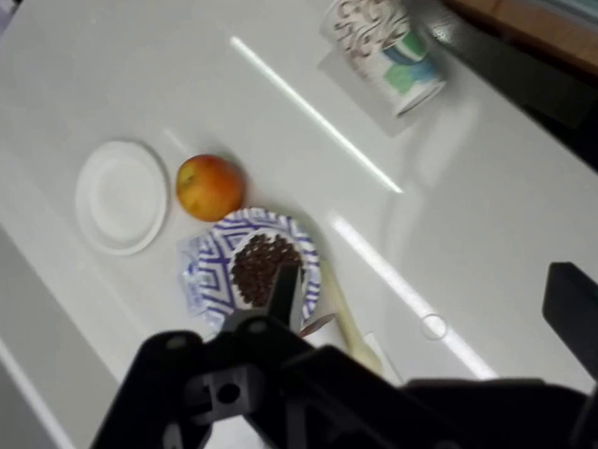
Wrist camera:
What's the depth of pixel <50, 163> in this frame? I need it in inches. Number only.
27.4

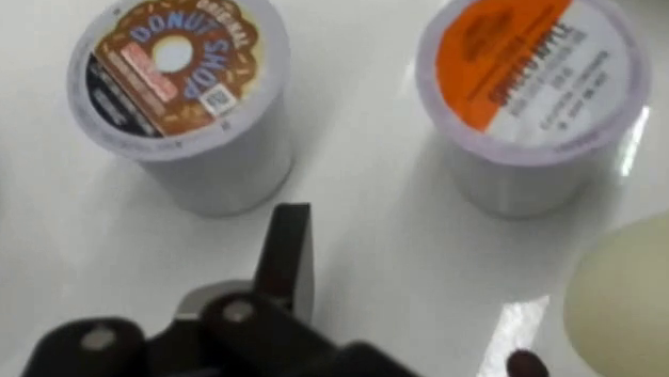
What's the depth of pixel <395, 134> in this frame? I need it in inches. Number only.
8.5

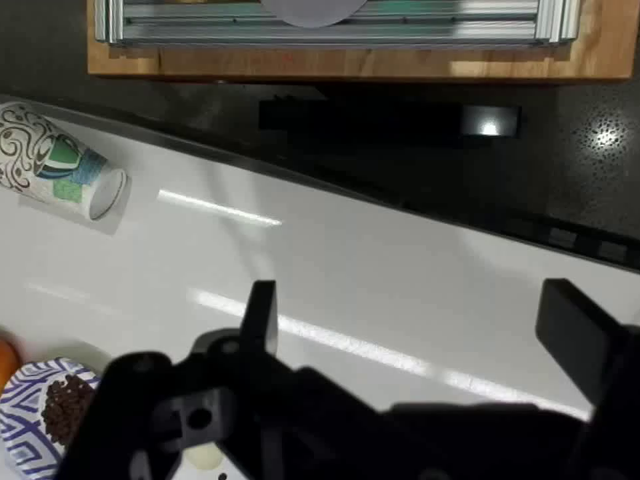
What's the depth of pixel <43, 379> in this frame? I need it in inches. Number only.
21.3

